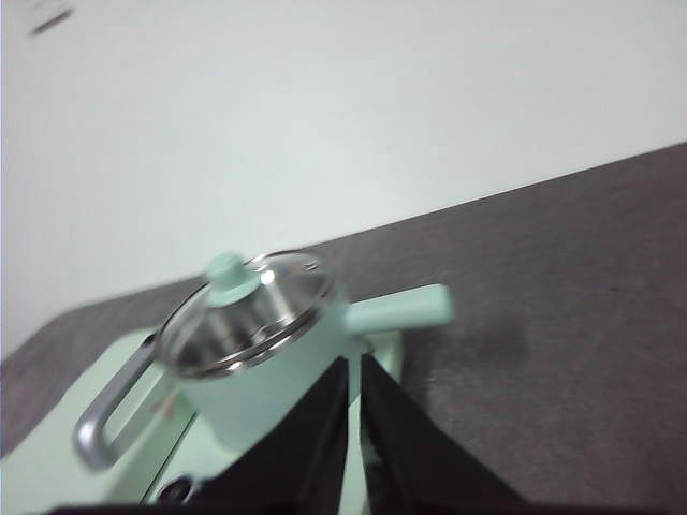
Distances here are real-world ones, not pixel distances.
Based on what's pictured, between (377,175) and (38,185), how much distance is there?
0.620 meters

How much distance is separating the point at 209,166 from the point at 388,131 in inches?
11.87

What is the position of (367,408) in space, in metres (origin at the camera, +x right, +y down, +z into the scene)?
(0.003, 0.031, 0.097)

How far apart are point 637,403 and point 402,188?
1.573 ft

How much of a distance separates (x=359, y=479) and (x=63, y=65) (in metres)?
0.775

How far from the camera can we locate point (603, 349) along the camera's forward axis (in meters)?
0.404

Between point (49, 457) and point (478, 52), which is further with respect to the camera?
point (478, 52)

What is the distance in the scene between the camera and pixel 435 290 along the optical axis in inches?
13.85

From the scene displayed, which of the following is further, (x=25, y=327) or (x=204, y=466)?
(x=25, y=327)

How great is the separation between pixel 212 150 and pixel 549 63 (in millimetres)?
514

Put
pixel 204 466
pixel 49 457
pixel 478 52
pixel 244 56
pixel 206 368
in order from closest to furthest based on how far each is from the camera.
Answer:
1. pixel 206 368
2. pixel 204 466
3. pixel 49 457
4. pixel 478 52
5. pixel 244 56

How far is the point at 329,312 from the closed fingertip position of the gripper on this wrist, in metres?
0.238

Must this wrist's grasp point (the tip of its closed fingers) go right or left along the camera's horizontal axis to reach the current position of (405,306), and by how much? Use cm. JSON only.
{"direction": "right", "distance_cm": 3.8}

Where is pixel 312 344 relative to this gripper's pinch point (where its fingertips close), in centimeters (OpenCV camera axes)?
(-2.9, 3.5, 22.5)

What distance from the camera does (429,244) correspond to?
0.678 meters

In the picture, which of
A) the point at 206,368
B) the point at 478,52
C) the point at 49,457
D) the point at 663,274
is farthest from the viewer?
the point at 478,52

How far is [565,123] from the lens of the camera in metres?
0.672

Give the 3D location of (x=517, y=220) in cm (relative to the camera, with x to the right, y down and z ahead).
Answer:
(22.0, -4.7, 64.2)

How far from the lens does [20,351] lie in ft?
3.034

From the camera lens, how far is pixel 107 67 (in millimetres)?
749

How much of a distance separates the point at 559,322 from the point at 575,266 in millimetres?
92

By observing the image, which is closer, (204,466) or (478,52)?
(204,466)

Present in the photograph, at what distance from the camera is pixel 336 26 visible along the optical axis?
662 mm

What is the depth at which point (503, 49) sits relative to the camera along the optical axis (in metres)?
0.639

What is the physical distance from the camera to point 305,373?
13.73 inches

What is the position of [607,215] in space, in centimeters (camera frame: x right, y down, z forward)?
(30.1, -4.8, 57.4)

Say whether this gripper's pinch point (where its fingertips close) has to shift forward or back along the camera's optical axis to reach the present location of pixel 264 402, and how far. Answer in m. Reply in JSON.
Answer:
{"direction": "forward", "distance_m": 0.223}
